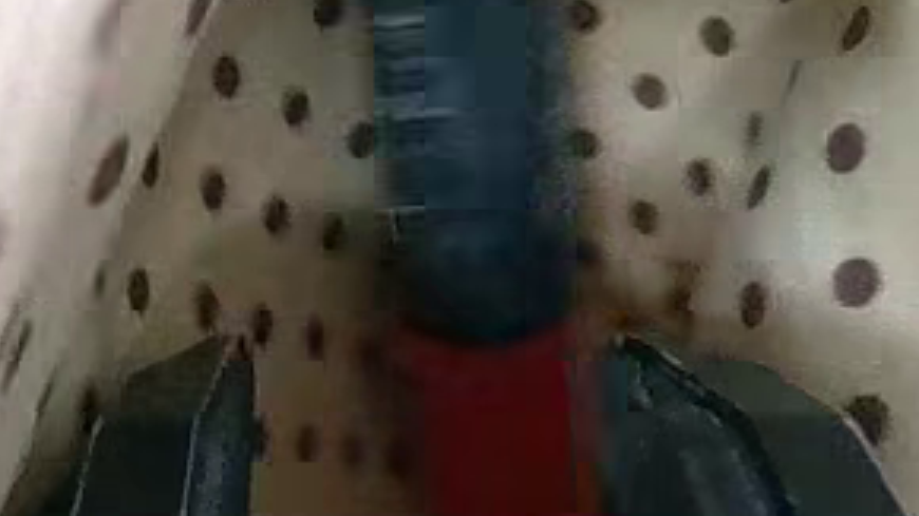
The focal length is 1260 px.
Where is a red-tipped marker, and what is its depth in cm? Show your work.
Location: (461, 36)
Edge pixels: (376, 45), (562, 30)
Size in the image = sqrt((562 - 376)**2 + (45 - 30)**2) = 187 px
Real size ~ 1.5 cm
Depth = focal length * real size / size in the image = 1260 * 1.5 / 187 = 10.1 cm
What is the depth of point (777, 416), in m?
0.08
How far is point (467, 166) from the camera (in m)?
0.10
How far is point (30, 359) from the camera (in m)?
0.07
